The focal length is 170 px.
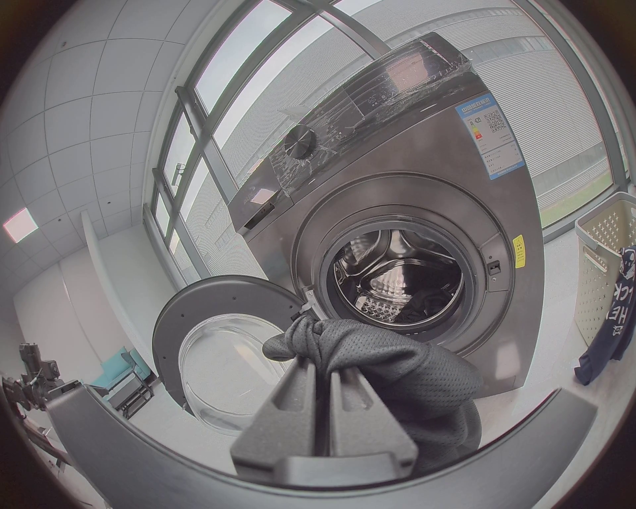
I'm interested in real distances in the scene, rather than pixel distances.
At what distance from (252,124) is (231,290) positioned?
4.673 ft

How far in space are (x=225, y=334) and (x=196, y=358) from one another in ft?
0.34

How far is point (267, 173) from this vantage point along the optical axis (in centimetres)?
32.3

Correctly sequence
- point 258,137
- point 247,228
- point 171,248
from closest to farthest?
point 247,228, point 258,137, point 171,248

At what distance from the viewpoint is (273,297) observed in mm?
370

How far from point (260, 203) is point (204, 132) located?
5.827 ft

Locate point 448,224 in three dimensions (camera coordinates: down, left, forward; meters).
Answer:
(-0.046, -0.199, 0.222)

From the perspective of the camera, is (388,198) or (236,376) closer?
(388,198)

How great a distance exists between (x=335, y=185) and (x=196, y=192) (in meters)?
2.22

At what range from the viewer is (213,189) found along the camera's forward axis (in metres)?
1.56

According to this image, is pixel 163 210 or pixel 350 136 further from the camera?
pixel 163 210

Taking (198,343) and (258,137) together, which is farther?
(258,137)

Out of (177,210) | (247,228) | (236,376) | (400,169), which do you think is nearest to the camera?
(400,169)

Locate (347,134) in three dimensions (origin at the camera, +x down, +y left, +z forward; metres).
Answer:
(-0.178, -0.044, 0.222)

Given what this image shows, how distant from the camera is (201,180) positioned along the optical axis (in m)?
1.62

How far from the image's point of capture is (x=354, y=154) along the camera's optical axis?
0.24 m

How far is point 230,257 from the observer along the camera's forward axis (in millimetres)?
1865

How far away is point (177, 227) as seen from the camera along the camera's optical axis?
7.257 ft

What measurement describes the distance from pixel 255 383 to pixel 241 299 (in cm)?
19.0

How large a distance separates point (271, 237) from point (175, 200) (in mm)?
2770

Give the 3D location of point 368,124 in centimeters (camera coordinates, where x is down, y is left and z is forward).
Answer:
(-18.5, -7.1, 20.4)

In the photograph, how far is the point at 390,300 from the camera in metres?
0.61

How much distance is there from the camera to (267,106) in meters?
1.02
